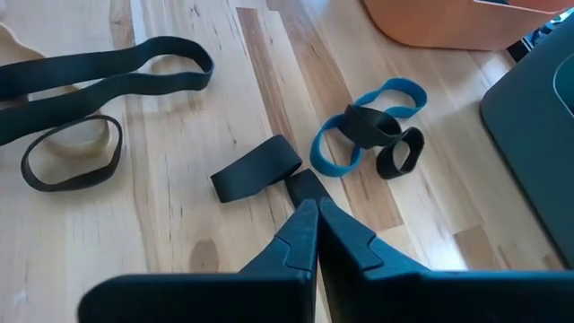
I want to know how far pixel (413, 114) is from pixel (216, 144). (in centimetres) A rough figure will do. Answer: 20 centimetres
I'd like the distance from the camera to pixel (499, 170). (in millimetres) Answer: 300 millimetres
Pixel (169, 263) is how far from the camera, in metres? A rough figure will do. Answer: 0.16 metres
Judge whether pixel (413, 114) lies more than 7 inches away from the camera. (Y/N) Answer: Y
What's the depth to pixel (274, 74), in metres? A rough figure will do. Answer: 0.25 metres
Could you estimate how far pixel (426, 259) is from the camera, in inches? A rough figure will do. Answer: 9 inches
